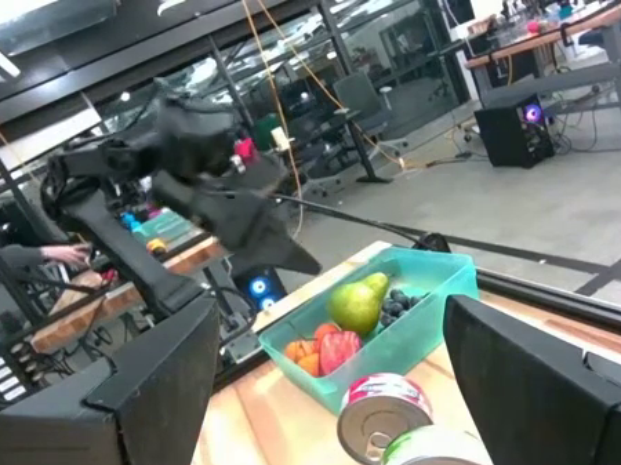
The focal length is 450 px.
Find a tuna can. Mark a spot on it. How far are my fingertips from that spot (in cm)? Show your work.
Where the fingertips would meet: at (342, 321), depth: about 10.9 cm
Tuna can: at (385, 406), depth: about 37.9 cm
Ahead = object depth - fingertip depth = 37.9 - 10.9 = 27.0 cm
Right of the fingertips: about 6.3 cm
Down from the fingertips: about 11.8 cm
Distance = sqrt(ahead^2 + right^2 + down^2) = sqrt(27.0^2 + 6.3^2 + 11.8^2) = 30.1 cm
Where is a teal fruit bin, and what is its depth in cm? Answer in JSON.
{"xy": [391, 359], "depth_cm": 49.7}
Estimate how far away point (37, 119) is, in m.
4.537
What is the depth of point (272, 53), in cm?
467.5
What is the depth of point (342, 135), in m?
4.883
